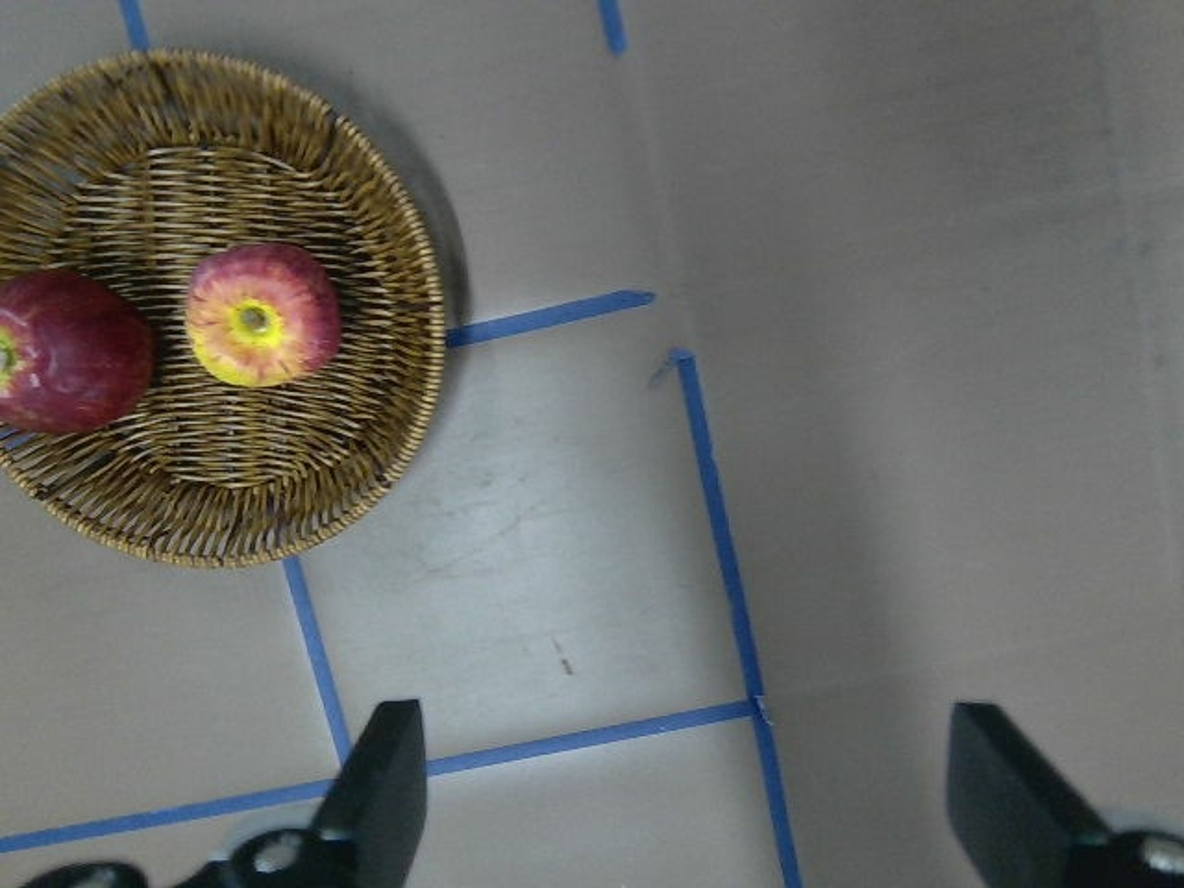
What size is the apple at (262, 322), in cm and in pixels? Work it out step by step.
True span ~ 6.4 cm
Endpoints: (262, 243), (262, 385)
Span in the image = 385 - 243 = 142 px
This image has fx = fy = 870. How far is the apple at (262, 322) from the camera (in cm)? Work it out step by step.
Depth = focal length * true span / span in the image = 870 * 6.4 / 142 = 39.2 cm
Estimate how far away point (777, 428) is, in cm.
46.0
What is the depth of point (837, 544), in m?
0.47
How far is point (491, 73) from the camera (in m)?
0.43
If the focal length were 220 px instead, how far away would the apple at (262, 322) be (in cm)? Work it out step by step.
Depth = focal length * true span / span in the image = 220 * 6.4 / 142 = 9.9 cm
